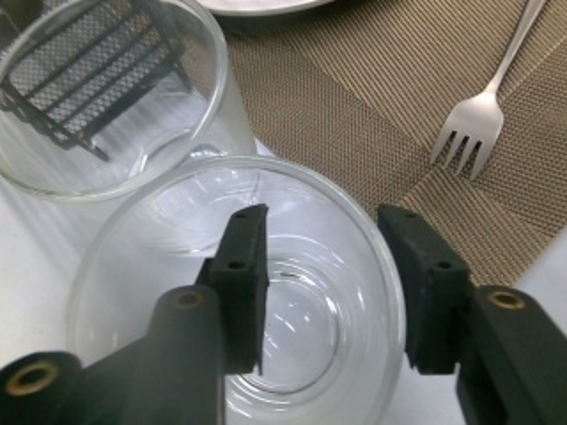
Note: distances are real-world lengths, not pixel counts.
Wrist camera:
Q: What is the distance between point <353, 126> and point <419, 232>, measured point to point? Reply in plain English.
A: I'd say 4.3 inches.
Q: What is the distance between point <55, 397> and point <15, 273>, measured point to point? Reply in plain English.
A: I'd say 6.7 inches.
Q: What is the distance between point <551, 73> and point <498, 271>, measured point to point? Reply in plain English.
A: I'd say 4.1 inches.
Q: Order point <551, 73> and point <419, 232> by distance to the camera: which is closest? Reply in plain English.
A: Point <419, 232> is the nearer one.
